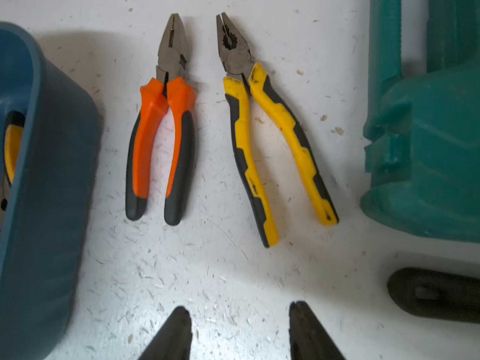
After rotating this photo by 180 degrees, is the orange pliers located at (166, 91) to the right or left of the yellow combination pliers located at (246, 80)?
Right.
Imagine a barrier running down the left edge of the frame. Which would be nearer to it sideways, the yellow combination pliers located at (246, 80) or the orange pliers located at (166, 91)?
The orange pliers.
